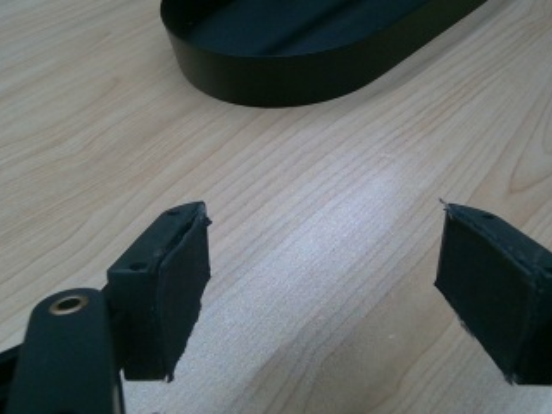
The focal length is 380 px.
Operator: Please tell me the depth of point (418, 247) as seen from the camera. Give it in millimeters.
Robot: 146
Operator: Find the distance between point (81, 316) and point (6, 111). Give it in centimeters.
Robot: 23.0
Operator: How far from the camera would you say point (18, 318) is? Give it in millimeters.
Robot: 149
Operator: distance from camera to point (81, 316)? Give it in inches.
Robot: 2.5
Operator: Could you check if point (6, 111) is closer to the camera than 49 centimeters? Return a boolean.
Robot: true
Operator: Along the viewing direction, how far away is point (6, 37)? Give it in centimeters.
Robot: 29.6
